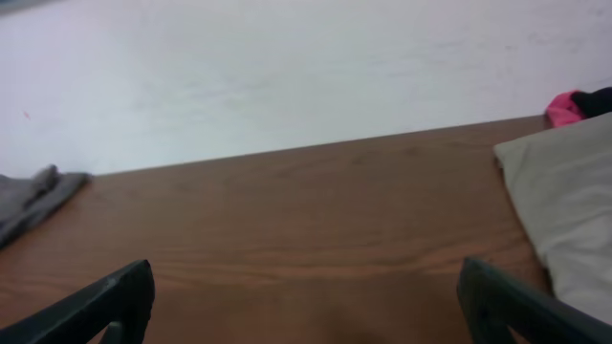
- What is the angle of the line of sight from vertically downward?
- 60°
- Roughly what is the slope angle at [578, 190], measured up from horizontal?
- 19°
